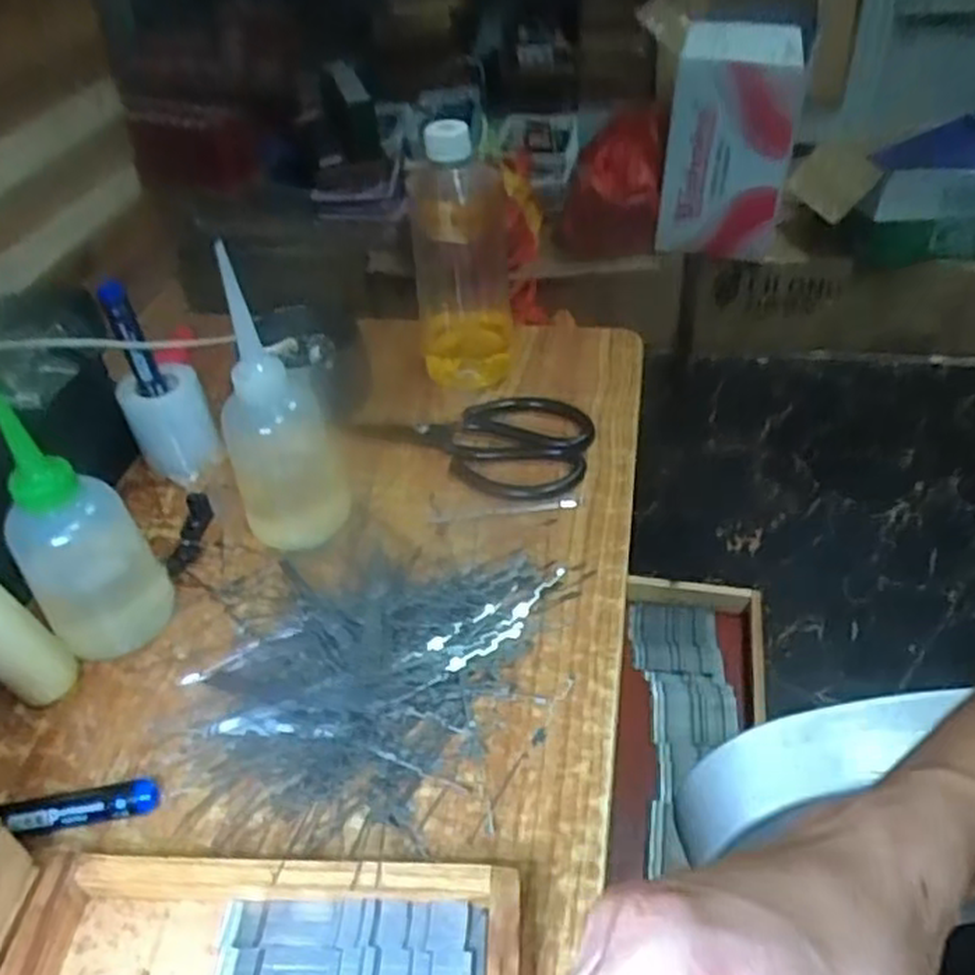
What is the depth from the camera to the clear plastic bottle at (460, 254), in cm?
58.4
